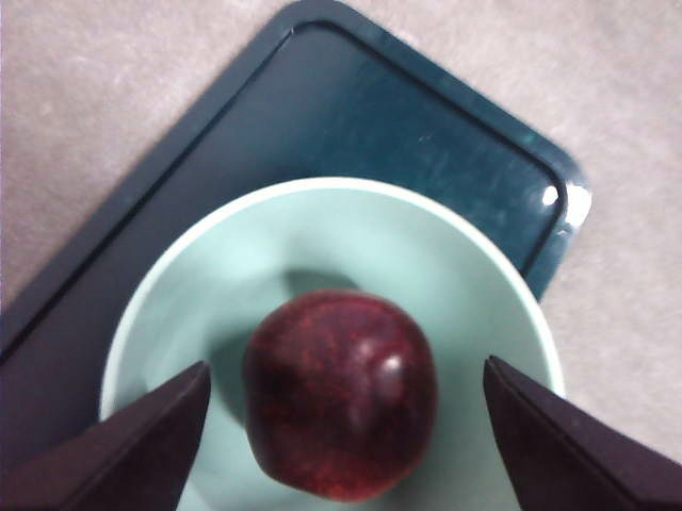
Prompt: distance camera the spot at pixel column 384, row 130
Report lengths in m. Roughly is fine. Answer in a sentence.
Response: Seen from the camera, the spot at pixel column 384, row 130 lies at a depth of 0.21 metres.

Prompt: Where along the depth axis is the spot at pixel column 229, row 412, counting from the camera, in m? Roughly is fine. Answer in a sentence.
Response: The spot at pixel column 229, row 412 lies at roughly 0.17 metres from the camera.

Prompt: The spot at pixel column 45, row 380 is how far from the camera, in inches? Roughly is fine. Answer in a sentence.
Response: Measured from the camera, the spot at pixel column 45, row 380 is 7 inches away.

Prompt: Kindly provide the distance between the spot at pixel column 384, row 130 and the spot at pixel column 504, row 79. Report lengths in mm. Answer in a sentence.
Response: Going straight from the spot at pixel column 384, row 130 to the spot at pixel column 504, row 79 covers 70 millimetres.

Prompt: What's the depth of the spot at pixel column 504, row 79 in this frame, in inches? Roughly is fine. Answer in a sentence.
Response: The z-distance from the camera to the spot at pixel column 504, row 79 is 9 inches.

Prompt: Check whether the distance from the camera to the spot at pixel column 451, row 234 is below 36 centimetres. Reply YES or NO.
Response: YES

